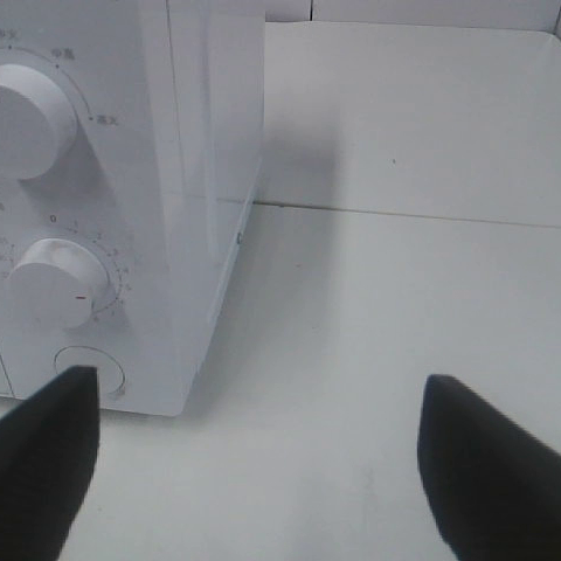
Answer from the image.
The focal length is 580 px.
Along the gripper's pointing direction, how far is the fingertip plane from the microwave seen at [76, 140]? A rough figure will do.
12 centimeters
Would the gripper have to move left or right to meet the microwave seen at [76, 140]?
left
